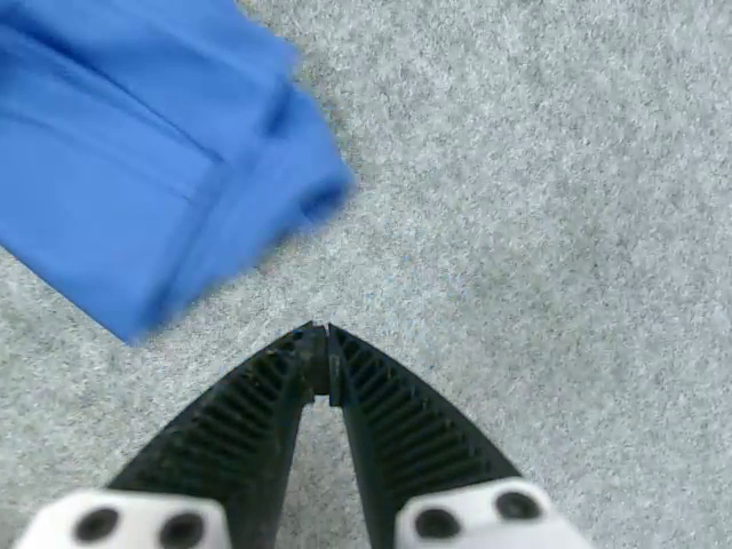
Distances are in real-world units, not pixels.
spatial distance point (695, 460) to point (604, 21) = 10.1 in
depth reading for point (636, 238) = 10.3 in
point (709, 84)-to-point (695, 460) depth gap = 2.6 in
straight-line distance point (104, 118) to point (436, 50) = 5.4 in
